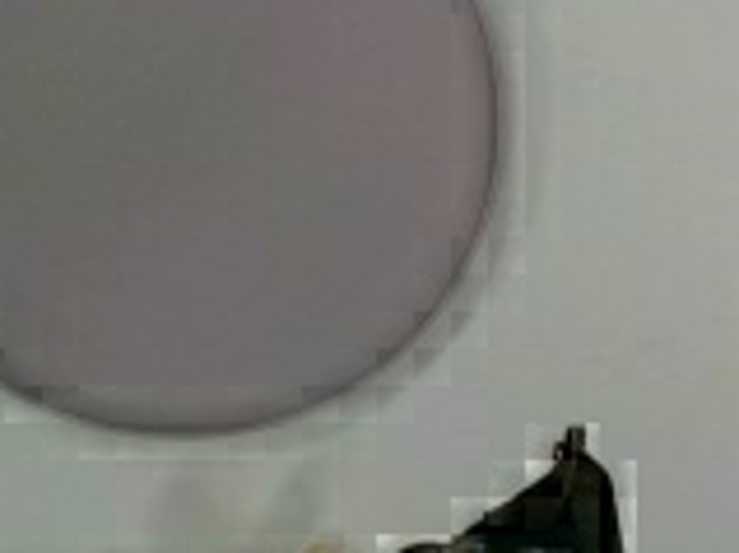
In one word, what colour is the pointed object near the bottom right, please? Black
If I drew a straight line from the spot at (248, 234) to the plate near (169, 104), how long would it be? ~0.049 m
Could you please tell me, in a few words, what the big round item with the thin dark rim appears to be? Possibly a plate or round disc
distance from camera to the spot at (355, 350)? ~0.475 m
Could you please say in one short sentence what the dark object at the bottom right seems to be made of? Its material is hard to tell in this blurry photo, but it could be dark plastic or metal.
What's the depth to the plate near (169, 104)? ~0.470 m
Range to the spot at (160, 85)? ~0.470 m
